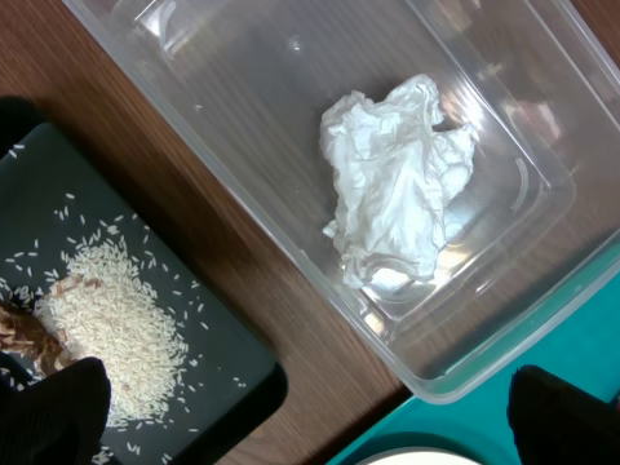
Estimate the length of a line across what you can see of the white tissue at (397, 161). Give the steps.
Real size ≈ 11.5 cm
Edge pixels: (396, 89), (401, 272)
Size in pixels = sqrt((401 - 396)^2 + (272 - 89)^2) = 183 px
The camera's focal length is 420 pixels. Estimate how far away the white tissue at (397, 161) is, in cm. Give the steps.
Depth = focal length * real size / size in pixels = 420 * 11.5 / 183 = 26.4 cm
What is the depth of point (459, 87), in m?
0.307
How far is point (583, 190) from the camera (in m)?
0.304
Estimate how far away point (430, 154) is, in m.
0.272
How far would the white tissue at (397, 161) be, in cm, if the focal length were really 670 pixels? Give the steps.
Depth = focal length * real size / size in pixels = 670 * 11.5 / 183 = 42.1 cm
